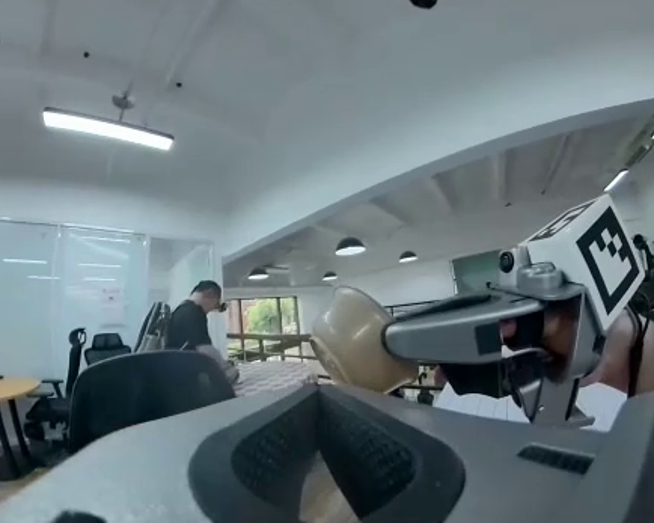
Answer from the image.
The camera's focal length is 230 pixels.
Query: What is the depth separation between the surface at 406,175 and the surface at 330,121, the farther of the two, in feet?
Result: roughly 1.4 ft
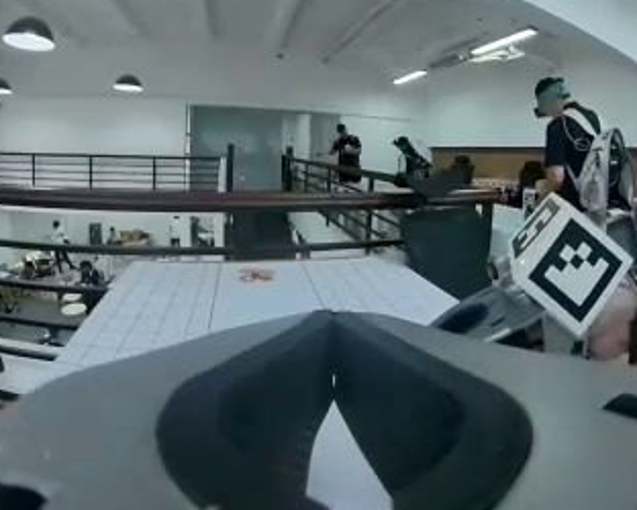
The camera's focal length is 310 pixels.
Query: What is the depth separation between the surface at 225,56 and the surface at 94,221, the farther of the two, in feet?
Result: roughly 3.5 ft
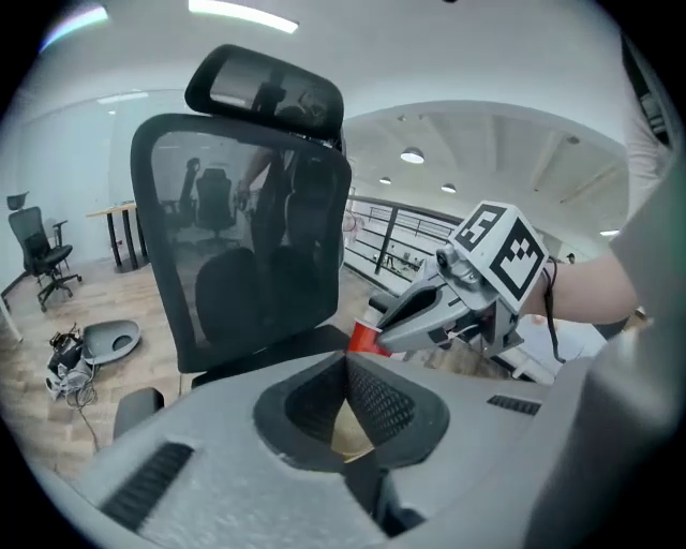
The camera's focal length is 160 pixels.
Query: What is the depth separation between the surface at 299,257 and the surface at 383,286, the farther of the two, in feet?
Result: roughly 4.7 ft
